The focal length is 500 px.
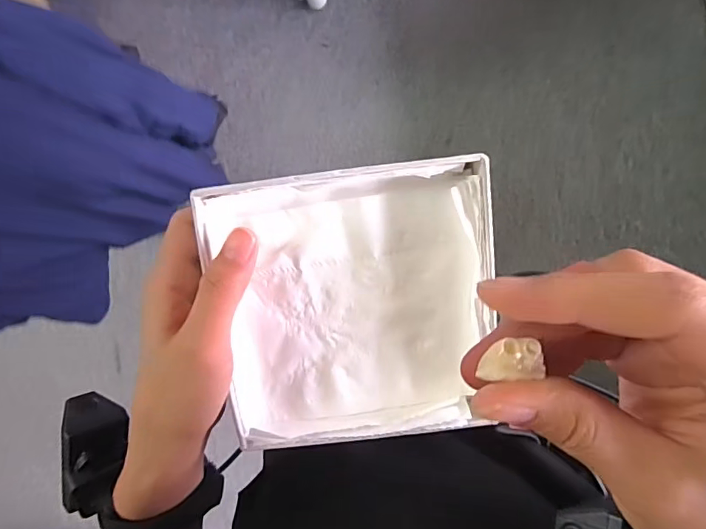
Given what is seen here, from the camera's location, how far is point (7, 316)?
0.896 metres

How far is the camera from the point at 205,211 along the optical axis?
217 millimetres

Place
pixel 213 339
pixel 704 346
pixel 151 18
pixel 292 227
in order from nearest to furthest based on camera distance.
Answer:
pixel 704 346 < pixel 213 339 < pixel 292 227 < pixel 151 18

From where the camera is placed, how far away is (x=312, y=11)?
1295 mm

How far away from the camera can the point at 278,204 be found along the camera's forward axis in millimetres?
227

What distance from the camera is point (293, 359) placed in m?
0.240

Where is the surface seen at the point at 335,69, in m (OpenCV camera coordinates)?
(-0.046, -0.491, 1.295)

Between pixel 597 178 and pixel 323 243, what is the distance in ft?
3.991

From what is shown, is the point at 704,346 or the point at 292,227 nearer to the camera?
the point at 704,346

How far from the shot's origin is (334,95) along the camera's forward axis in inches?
51.32

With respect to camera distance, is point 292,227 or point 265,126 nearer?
point 292,227

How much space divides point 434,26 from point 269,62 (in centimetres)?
42.7

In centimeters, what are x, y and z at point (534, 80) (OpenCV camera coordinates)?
(44.6, -44.8, 125.8)

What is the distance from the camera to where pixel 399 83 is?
129.3cm

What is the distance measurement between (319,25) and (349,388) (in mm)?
1249

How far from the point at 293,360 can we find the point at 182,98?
2.314ft

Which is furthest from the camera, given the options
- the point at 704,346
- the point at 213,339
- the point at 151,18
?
the point at 151,18

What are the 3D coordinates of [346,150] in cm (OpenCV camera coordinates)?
(-1.8, -29.3, 131.5)

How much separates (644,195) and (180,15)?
4.197 feet

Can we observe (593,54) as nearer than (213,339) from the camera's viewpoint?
No

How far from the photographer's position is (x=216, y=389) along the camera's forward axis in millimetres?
215

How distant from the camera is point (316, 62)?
4.271ft

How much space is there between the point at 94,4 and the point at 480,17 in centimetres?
102.9
